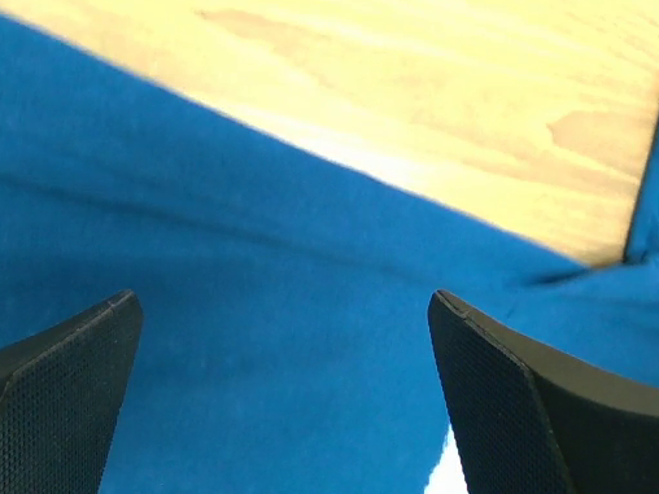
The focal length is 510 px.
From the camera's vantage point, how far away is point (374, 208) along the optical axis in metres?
0.219

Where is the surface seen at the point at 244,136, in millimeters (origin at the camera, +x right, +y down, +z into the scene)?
(-32, -41, 187)

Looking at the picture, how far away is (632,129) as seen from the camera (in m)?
0.310

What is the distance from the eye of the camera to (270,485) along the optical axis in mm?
210

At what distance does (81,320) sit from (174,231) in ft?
0.217

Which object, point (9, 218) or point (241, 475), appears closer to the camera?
point (9, 218)

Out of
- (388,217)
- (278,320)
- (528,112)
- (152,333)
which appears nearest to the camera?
(152,333)

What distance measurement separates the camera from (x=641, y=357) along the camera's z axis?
34.3cm

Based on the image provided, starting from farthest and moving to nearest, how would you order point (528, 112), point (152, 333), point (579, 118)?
point (579, 118)
point (528, 112)
point (152, 333)

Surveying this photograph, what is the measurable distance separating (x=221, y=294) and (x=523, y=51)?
0.192 m

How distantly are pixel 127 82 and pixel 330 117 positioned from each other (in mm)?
78

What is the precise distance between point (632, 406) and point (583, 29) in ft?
0.884

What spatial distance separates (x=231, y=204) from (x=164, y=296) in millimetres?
41

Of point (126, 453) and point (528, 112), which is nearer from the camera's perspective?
point (126, 453)

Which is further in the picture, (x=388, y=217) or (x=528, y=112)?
(x=528, y=112)

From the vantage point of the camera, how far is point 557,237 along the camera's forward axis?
286mm

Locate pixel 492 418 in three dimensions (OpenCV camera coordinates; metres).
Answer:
(0.032, 0.034, 0.102)

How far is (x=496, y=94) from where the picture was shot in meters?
0.249

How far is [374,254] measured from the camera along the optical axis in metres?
0.222

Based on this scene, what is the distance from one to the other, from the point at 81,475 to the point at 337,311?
125mm

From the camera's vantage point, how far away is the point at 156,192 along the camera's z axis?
173 mm

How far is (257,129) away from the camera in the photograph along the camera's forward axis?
0.619 ft

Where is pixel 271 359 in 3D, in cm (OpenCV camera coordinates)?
(-2.3, 4.5, 20.4)
